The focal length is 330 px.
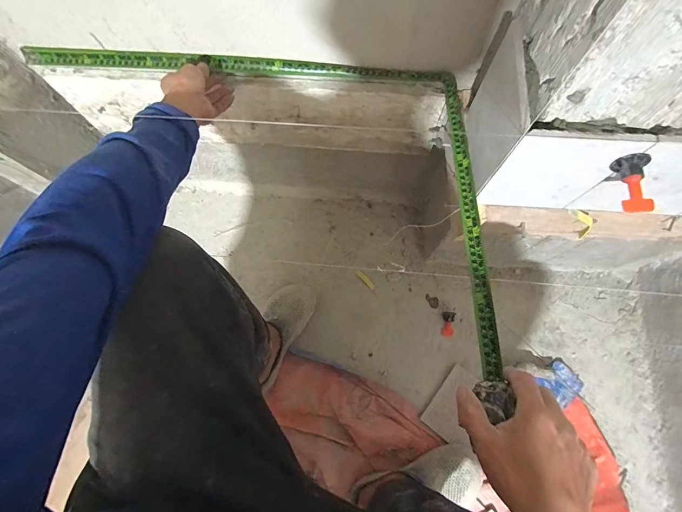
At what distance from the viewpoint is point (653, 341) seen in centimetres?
72.7

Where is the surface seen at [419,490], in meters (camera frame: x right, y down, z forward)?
(0.131, 0.389, 0.550)

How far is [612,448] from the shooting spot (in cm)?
70.3

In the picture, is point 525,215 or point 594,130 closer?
point 594,130

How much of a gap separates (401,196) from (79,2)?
0.70 metres

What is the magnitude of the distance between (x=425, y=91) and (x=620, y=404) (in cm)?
78.3

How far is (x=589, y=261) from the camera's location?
2.501 feet

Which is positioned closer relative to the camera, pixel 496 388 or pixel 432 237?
pixel 496 388

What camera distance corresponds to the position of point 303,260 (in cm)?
86.8

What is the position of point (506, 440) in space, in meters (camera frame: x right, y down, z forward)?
(0.139, 0.155, 0.277)

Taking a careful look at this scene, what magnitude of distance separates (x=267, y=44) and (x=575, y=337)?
2.893ft

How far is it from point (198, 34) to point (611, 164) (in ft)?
1.84

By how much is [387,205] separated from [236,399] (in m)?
0.64

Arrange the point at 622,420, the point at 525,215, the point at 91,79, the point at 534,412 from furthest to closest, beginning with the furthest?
the point at 622,420 → the point at 91,79 → the point at 525,215 → the point at 534,412

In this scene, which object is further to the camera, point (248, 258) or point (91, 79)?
point (248, 258)

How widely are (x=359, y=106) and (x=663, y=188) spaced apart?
1.403ft

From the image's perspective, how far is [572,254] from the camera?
2.373 ft

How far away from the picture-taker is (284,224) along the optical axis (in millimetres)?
904

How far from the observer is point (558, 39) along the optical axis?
311 millimetres

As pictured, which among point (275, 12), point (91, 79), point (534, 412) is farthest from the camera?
point (91, 79)

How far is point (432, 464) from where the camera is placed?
66.0 centimetres

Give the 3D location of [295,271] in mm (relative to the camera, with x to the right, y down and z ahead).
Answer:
(-117, 40, 858)

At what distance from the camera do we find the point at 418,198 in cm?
87.0
